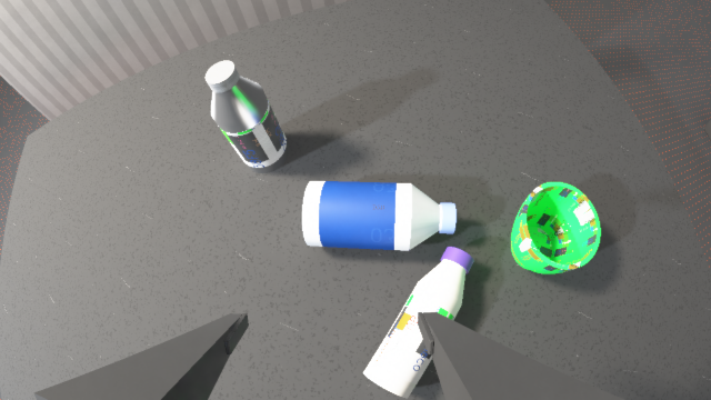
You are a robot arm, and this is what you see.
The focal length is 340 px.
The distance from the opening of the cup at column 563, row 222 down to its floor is 7.3 cm.
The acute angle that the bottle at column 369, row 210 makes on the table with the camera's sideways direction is 4°.
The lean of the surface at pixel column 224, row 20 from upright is 0°.
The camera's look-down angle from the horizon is 66°.
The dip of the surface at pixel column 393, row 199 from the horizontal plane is 8°.
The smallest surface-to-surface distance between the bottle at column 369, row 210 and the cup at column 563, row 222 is 5.7 cm.
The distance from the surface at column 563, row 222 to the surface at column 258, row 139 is 33.2 cm.
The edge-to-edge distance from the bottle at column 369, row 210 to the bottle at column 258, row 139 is 6.7 cm.
